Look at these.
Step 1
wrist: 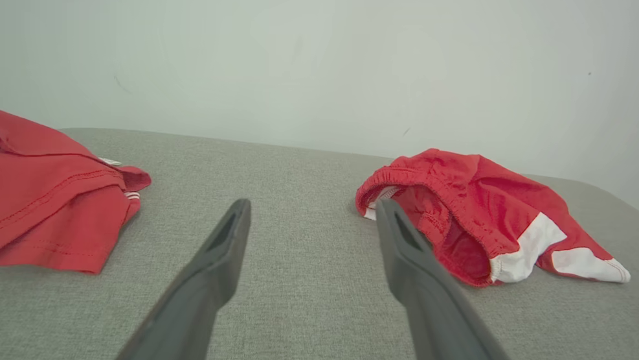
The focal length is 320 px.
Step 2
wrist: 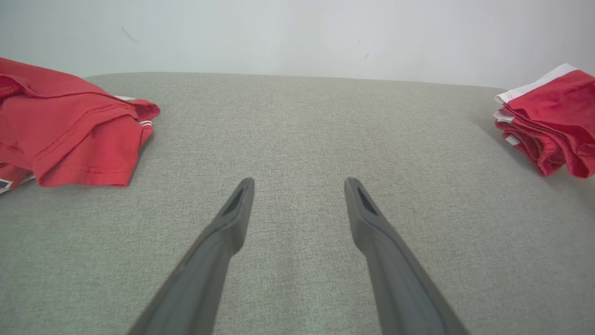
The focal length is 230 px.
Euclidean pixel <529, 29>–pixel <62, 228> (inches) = 41.3
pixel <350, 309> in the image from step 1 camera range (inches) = 9.6
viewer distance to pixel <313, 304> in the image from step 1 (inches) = 9.5
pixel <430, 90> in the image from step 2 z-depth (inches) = 18.1
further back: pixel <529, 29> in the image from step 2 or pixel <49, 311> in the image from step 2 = pixel <529, 29> in the image from step 2
